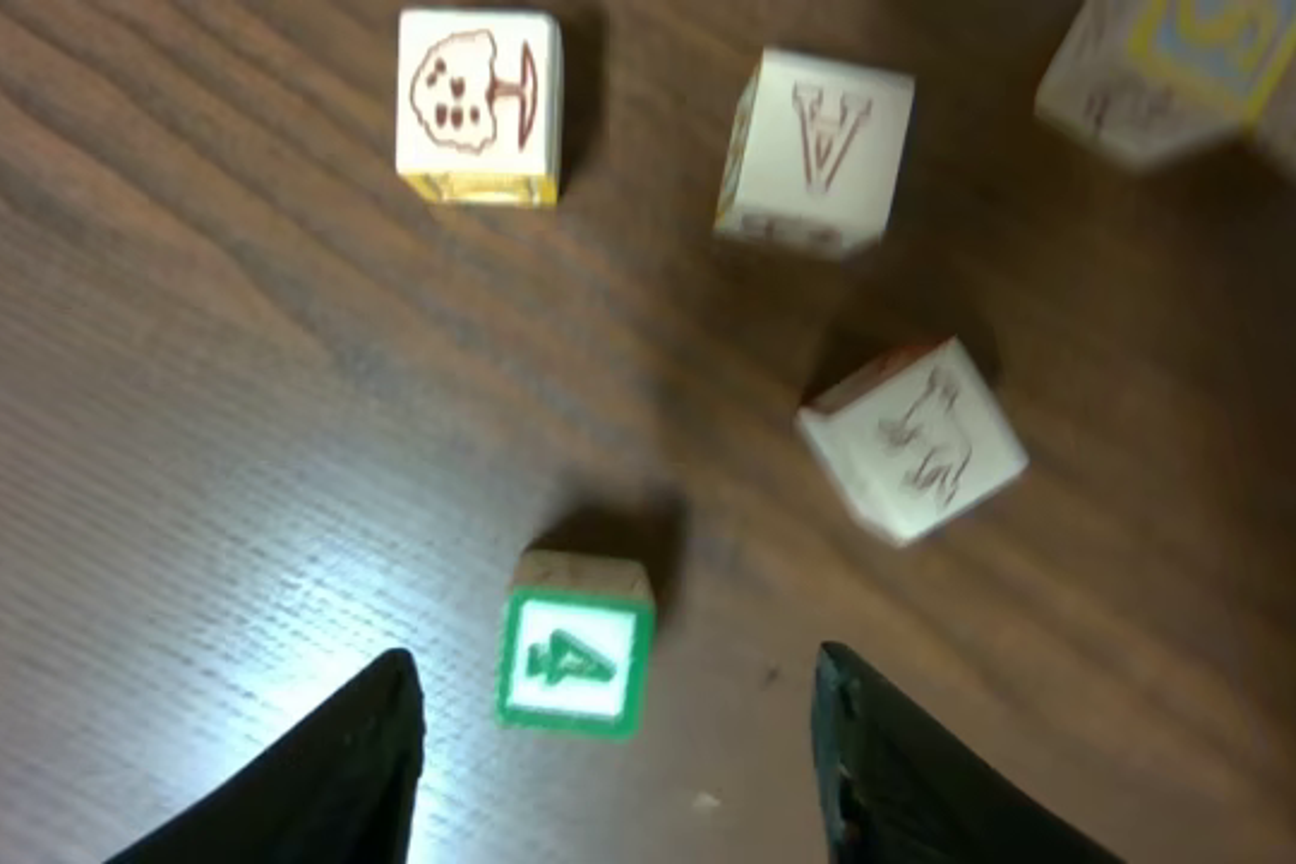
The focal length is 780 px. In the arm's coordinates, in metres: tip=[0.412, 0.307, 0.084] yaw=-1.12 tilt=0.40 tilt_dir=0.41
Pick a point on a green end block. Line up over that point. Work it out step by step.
Green end block: pixel (574, 634)
Spot straight below the gripper: (597, 595)
Gap right in the image ≈ -0.005 m
Gap up in the image ≈ -0.008 m
Image right, in the arm's axes = (cos(yaw), sin(yaw)) = (cos(-1.12), sin(-1.12)) = (0.436, -0.900)
Image up, in the arm's axes = (-sin(yaw), cos(yaw)) = (0.900, 0.436)
Move = gap right × image right + gap up × image up = -0.005 × (0.436, -0.900) + (-0.008) × (0.900, 0.436) = (-0.009, 0.001) m
New position = tip + move = (0.412, 0.307) + (-0.009, 0.001) = (0.403, 0.308) m
Length of the move = √((-0.009)² + 0.001²) = 0.009 m
Lined up before the move (within 0.02 m)? 0.009 < 0.02, so yes
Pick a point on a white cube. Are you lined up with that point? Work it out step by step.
White cube: pixel (478, 58)
Spot straight below the gripper: (597, 595)
Gap right in the image ≈ -0.023 m
Gap up in the image ≈ 0.103 m
Image right, in the arm's axes = (cos(yaw), sin(yaw)) = (cos(-1.12), sin(-1.12)) = (0.436, -0.900)
Image up, in the arm's axes = (-sin(yaw), cos(yaw)) = (0.900, 0.436)
Move = gap right × image right + gap up × image up = -0.023 × (0.436, -0.900) + 0.103 × (0.900, 0.436) = (0.083, 0.066) m
New position = tip + move = (0.412, 0.307) + (0.083, 0.066) = (0.495, 0.373) m
Length of the move = √(0.083² + 0.066²) = 0.106 m
Lined up (within 0.02 m)? 0.106 ≥ 0.02, so no
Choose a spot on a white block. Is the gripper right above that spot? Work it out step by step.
White block: pixel (1167, 70)
Spot straight below the gripper: (597, 595)
Gap right in the image ≈ 0.107 m
Gap up in the image ≈ 0.102 m
Image right, in the arm's axes = (cos(yaw), sin(yaw)) = (cos(-1.12), sin(-1.12)) = (0.436, -0.900)
Image up, in the arm's axes = (-sin(yaw), cos(yaw)) = (0.900, 0.436)
Move = gap right × image right + gap up × image up = 0.107 × (0.436, -0.900) + 0.102 × (0.900, 0.436) = (0.138, -0.052) m
New position = tip + move = (0.412, 0.307) + (0.138, -0.052) = (0.550, 0.255) m
Length of the move = √(0.138² + (-0.052)²) = 0.147 m
Lined up (within 0.02 m)? 0.147 ≥ 0.02, so no
